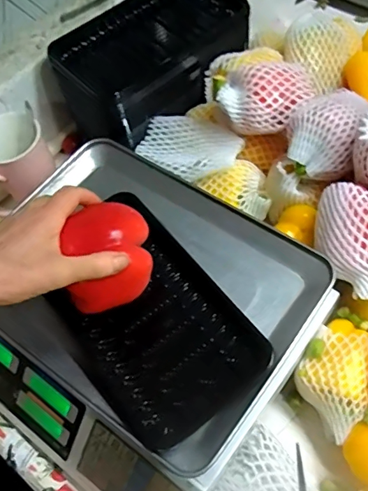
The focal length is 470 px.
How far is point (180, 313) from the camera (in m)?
0.446
